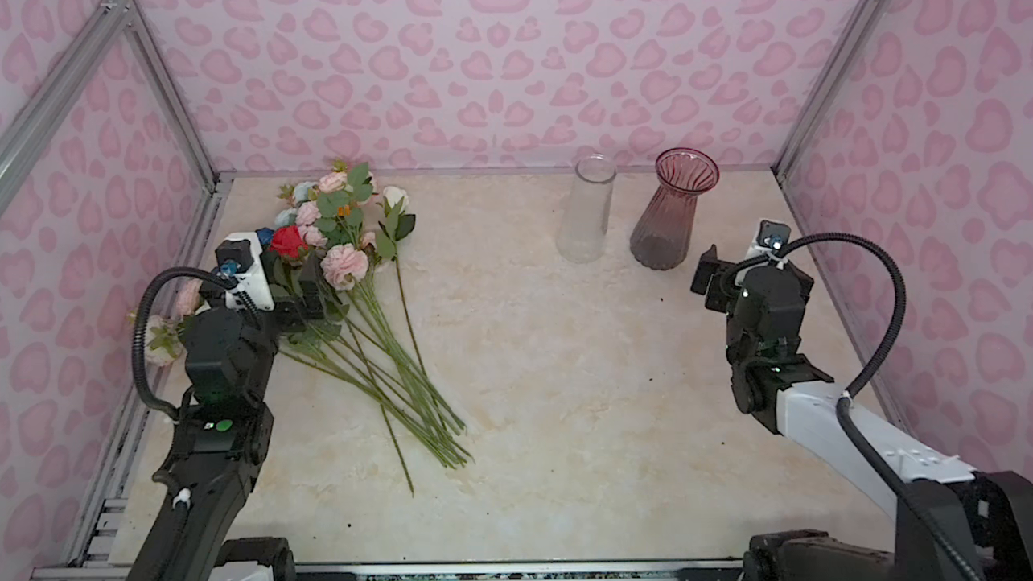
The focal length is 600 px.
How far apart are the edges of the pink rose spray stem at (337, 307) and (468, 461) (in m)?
0.326
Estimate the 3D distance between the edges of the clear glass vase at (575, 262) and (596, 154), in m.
0.221
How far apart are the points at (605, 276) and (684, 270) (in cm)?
14.1
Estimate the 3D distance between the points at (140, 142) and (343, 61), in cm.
37.8
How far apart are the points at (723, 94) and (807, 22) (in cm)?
17.5
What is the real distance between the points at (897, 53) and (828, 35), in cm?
11.7
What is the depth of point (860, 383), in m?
0.593
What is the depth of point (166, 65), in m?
1.063
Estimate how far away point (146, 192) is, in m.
1.064
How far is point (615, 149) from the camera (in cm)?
124.0
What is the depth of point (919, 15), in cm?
90.7
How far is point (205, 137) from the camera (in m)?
1.203
